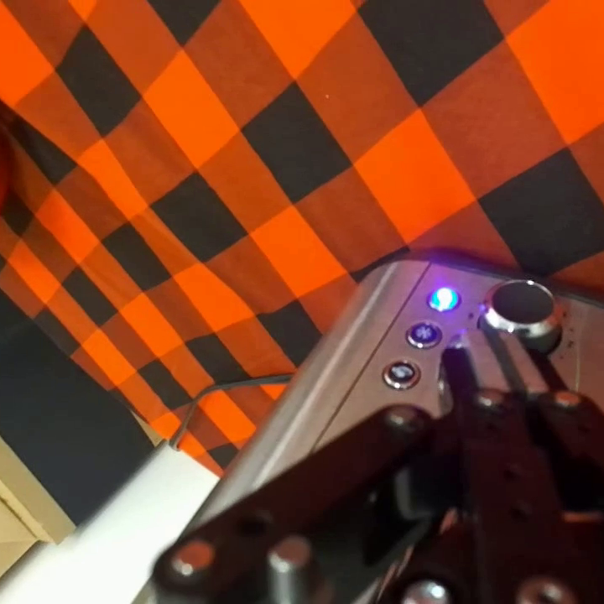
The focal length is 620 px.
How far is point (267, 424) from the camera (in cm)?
20.9
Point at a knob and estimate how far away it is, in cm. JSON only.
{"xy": [523, 313], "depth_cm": 20.2}
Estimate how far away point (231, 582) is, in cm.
8.2
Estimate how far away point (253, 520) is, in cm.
9.3
